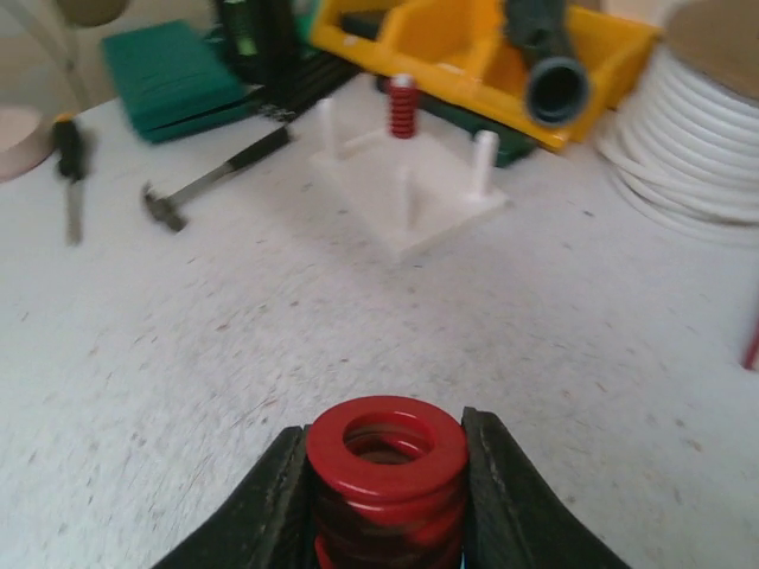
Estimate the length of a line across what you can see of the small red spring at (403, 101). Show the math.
True size: about 5.9 cm
Opposite edges: (403, 74), (403, 138)
Size in the image = 138 - 74 = 64 px
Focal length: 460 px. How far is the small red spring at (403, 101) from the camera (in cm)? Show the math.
Depth = focal length * true size / size in the image = 460 * 5.9 / 64 = 42.4 cm
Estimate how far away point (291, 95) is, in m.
0.518
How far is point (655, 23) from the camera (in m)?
0.463
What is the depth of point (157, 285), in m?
0.367
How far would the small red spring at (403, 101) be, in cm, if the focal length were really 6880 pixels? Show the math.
Depth = focal length * true size / size in the image = 6880 * 5.9 / 64 = 634.2 cm
